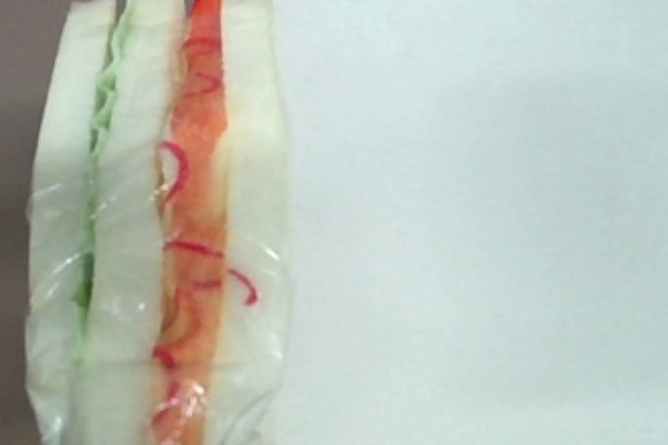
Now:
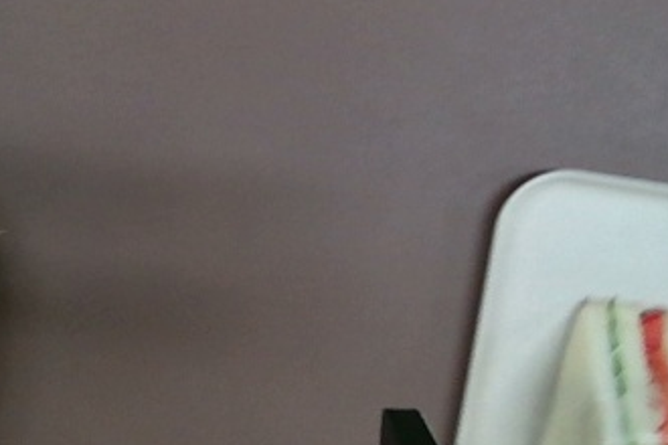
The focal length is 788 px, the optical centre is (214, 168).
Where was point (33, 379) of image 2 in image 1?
out of view
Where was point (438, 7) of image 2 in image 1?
out of view
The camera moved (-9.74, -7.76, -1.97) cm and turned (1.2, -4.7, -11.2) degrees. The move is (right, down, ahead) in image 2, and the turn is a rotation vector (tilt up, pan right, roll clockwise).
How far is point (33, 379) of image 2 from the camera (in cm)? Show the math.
Match in image 1: out of view, so can't triangulate
Depth by eye: about 43.8 cm
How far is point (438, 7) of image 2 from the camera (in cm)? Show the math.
Match in image 1: out of view, so can't triangulate
Depth by eye: about 40.2 cm
